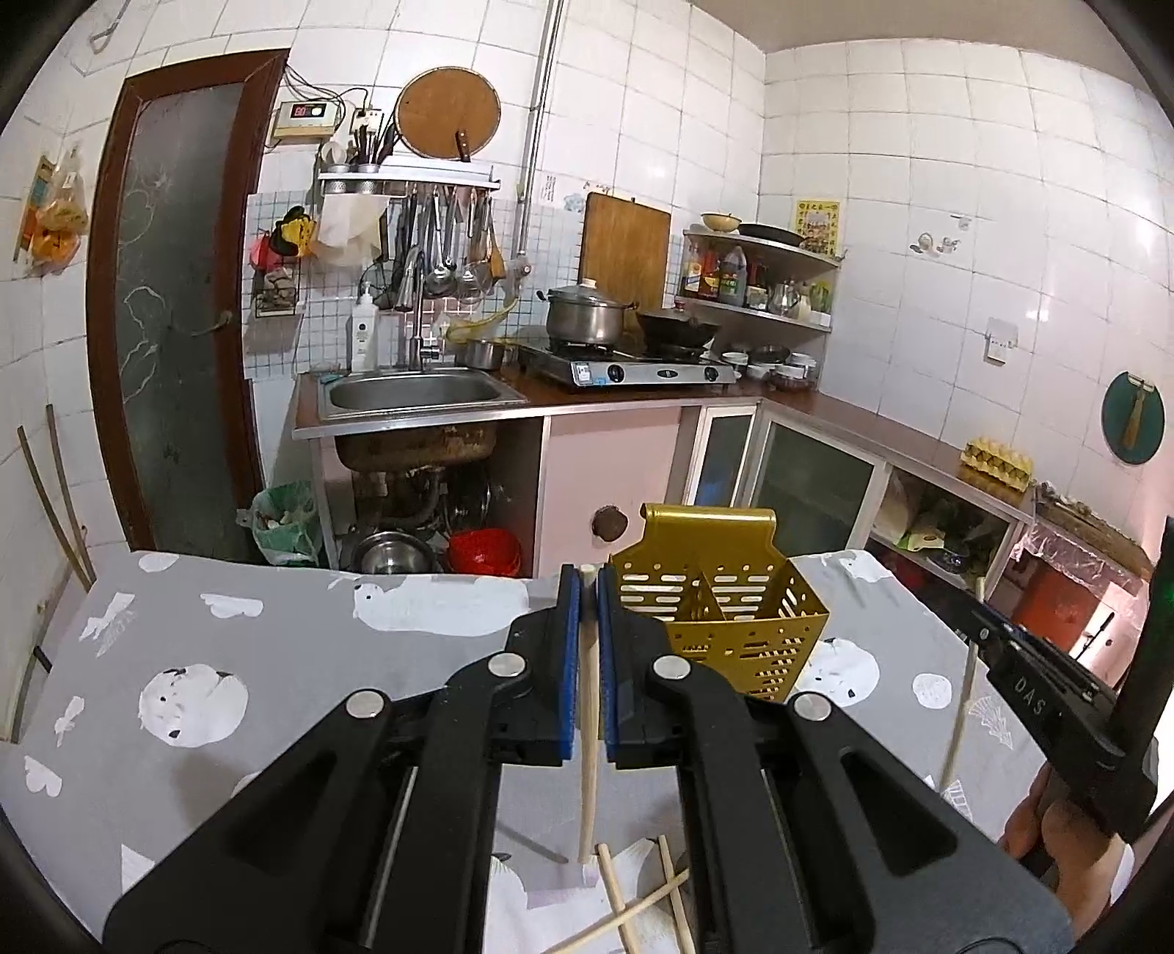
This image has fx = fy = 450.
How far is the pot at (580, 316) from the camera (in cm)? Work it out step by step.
Physical size ~ 26.6 cm
Opposite edges: (545, 325), (629, 304)
Apparent size = sqrt((629 - 545)**2 + (325 - 304)**2) = 87 px
Depth = focal length * physical size / apparent size = 450 * 26.6 / 87 = 137.6 cm
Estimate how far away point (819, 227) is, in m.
1.768
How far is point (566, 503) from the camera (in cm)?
136.4
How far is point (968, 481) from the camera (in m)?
1.007
